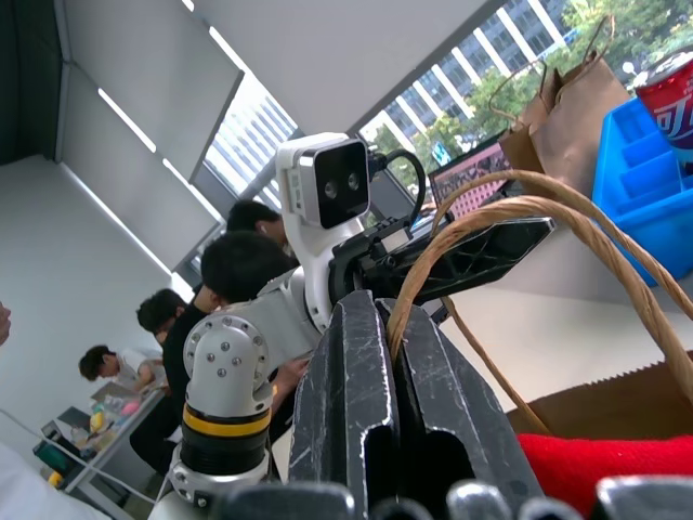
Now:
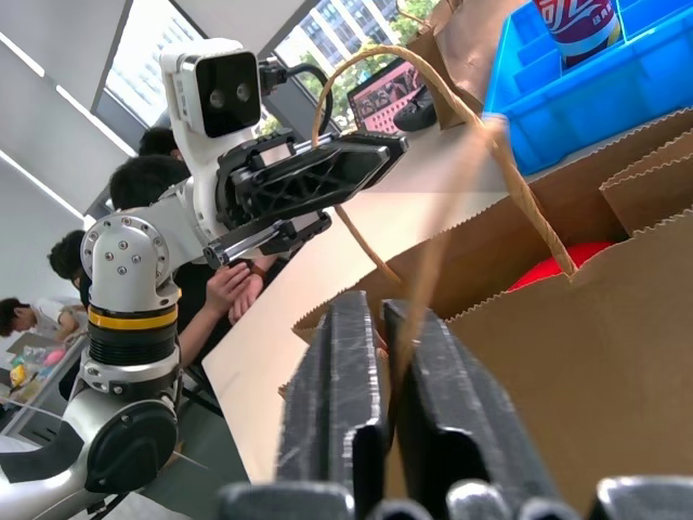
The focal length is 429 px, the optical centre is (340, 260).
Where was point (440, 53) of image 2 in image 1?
[535, 151]
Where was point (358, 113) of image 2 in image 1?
[439, 193]
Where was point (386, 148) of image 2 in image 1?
moved
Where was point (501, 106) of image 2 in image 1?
[613, 214]
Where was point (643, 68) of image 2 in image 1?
out of view
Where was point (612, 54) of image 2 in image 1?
out of view
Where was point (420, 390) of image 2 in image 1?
on the gripper
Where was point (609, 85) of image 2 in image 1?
out of view
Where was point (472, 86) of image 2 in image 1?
[571, 182]
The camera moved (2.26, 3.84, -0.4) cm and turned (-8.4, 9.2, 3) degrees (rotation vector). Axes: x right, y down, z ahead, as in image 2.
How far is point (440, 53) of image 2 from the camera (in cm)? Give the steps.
In image 1: (535, 151)
Lens distortion: small
Without the rotation = (535, 151) rotated by (8.4, -9.2, -3) degrees = (457, 81)
Shift in y = 81 − 53 = 28 px
Pixels from centre = 81 − 260 = -179 px
Depth = (focal length × move down − pixels from centre × move ahead) ÷ shift = (429 × 3.84 − (-179) × (-0.4)) ÷ 28 = (1647.36 − 71.6) ÷ 28 = 1575.76 ÷ 28 = 56.3 cm
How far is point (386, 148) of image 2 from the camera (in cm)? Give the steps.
In image 1: it moved, so can't triangulate
Depth by eye ≈ 19.5 cm
